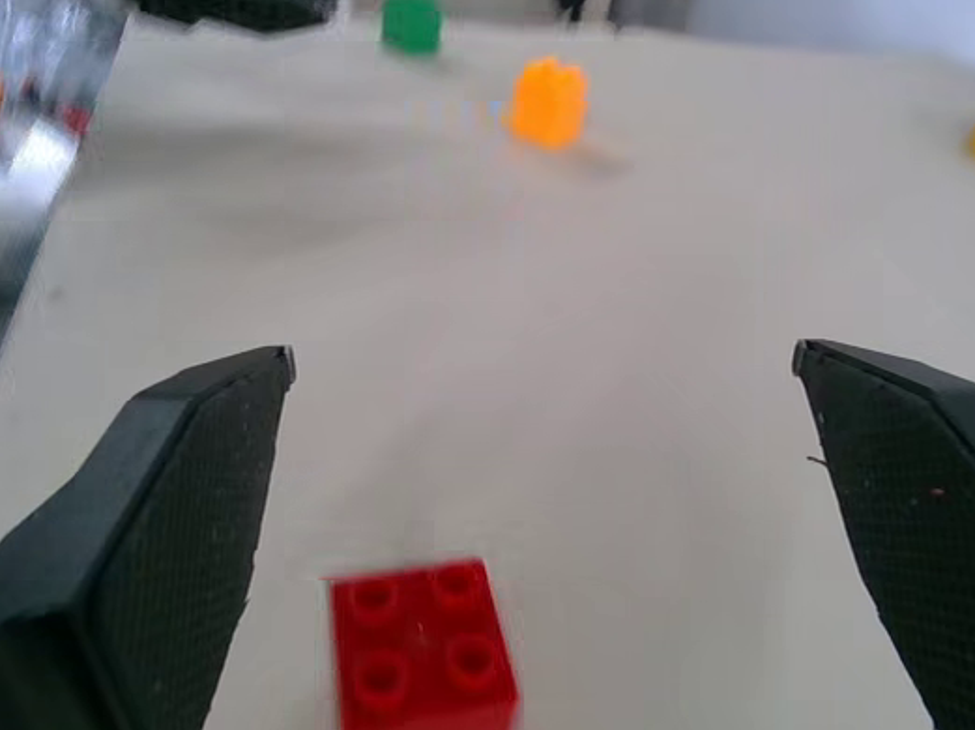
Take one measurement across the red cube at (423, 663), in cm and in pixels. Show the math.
Physical size: about 3.0 cm
Endpoints: (337, 670), (510, 657)
Size in pixels = sqrt((510 - 337)^2 + (670 - 657)^2) = 173 px
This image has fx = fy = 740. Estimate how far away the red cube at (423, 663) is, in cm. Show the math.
Distance from the camera = focal length * physical size / size in pixels = 740 * 3.0 / 173 = 12.8 cm
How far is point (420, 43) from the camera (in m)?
0.549
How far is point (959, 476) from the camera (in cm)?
6.9
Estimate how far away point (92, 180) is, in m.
0.323
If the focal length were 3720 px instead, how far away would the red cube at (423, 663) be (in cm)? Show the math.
Distance from the camera = focal length * physical size / size in pixels = 3720 * 3.0 / 173 = 64.5 cm
